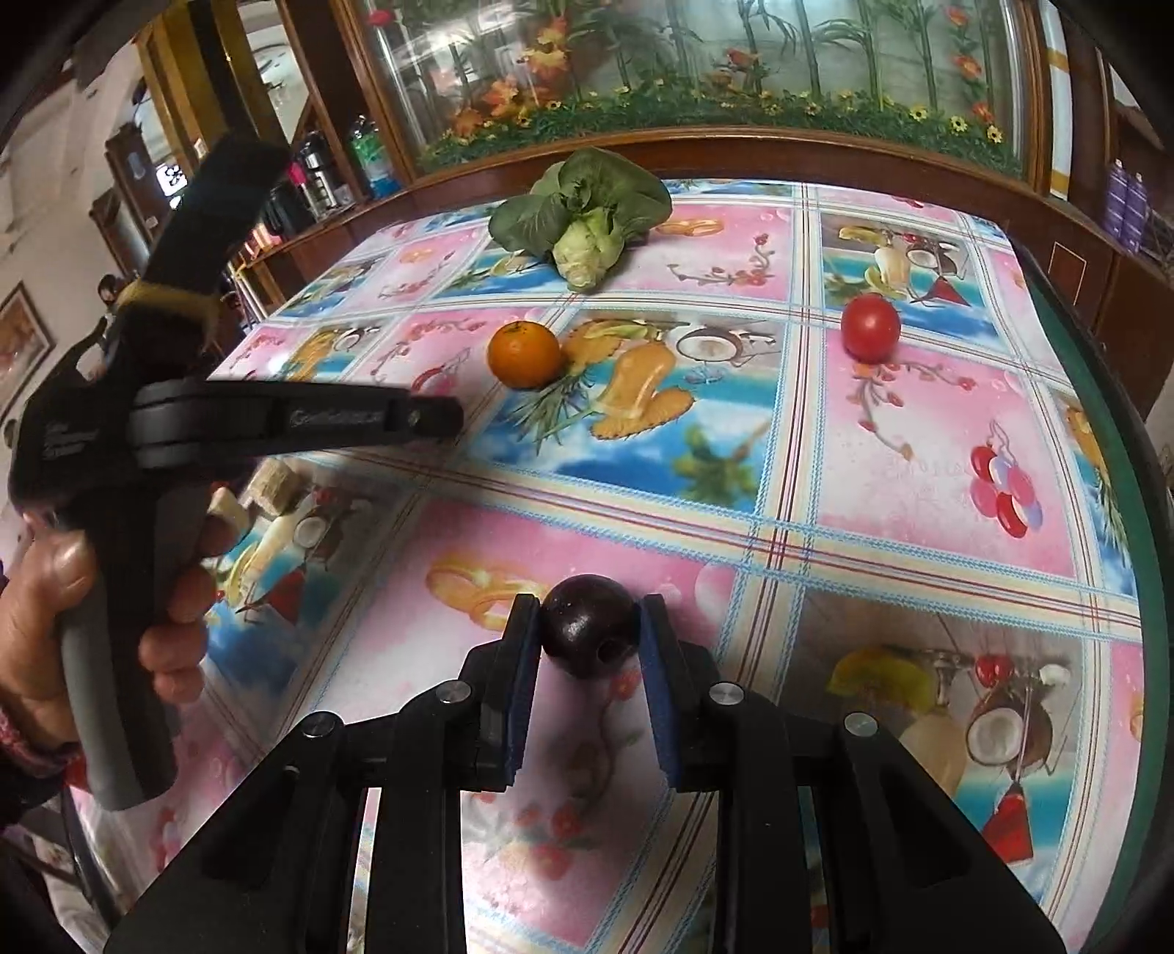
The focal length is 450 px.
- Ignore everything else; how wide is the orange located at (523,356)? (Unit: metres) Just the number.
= 0.034
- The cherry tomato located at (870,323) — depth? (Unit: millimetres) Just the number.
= 163
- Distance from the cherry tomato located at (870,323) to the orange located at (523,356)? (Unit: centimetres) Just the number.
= 16.0
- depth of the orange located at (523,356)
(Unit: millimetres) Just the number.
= 195
